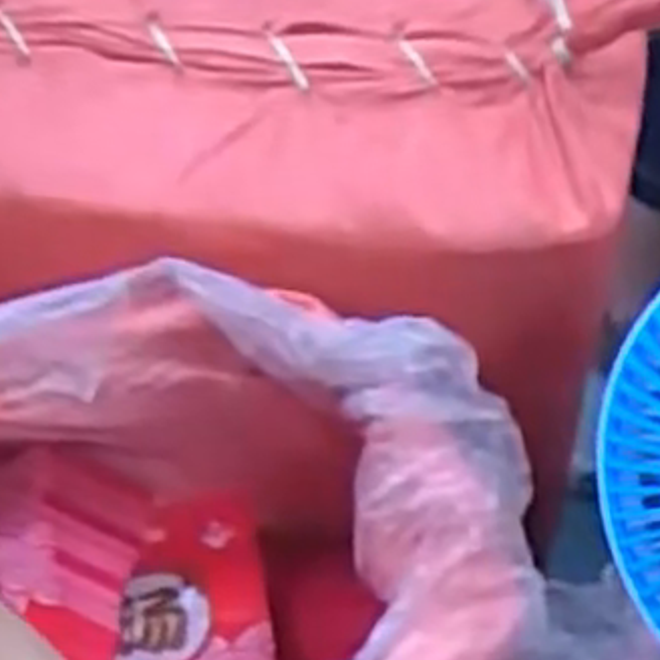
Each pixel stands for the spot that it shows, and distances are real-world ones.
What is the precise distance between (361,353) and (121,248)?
140 millimetres

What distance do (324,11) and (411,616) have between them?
29.5 centimetres

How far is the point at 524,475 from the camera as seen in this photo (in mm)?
603

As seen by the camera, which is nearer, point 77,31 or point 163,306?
point 163,306

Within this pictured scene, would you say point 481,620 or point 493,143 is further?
point 493,143

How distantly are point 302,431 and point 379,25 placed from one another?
0.636ft

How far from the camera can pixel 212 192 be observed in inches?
24.66

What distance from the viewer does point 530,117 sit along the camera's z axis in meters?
0.64

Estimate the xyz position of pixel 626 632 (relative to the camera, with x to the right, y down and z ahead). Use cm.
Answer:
(12.3, 12.5, 60.6)

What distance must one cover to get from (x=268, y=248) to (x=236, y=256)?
1.5cm

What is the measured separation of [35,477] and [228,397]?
0.440ft

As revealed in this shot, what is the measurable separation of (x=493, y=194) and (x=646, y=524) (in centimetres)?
17.1

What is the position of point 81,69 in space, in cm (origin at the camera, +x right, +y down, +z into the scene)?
(-11.5, -12.0, 66.2)

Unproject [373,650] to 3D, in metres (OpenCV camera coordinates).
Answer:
(0.016, 0.120, 0.542)

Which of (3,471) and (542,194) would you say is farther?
(3,471)

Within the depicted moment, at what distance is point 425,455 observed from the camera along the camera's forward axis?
1.888ft

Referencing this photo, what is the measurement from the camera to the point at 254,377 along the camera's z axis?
24.84 inches

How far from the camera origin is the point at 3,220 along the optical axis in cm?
63.8

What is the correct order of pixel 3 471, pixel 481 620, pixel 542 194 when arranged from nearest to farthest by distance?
pixel 481 620, pixel 542 194, pixel 3 471

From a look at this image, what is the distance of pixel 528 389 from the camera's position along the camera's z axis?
0.70 meters

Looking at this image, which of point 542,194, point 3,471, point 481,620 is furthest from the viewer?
point 3,471

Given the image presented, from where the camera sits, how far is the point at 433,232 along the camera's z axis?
0.61 meters

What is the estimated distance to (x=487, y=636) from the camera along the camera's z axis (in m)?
0.56
